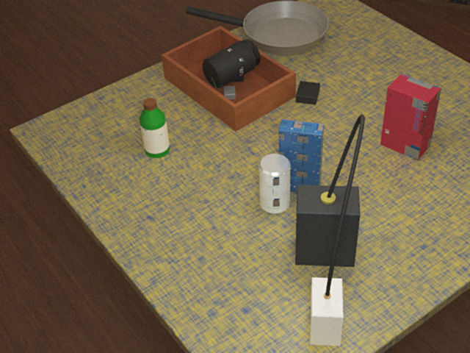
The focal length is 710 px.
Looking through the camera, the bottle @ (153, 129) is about 1.63 m away.
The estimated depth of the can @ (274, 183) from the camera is 1.48 m.
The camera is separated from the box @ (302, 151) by 1.50 m.
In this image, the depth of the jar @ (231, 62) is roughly 1.75 m.
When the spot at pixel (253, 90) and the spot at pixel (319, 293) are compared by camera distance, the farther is the spot at pixel (253, 90).
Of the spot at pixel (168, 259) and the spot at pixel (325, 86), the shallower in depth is the spot at pixel (168, 259).
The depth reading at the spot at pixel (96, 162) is 1.69 m.
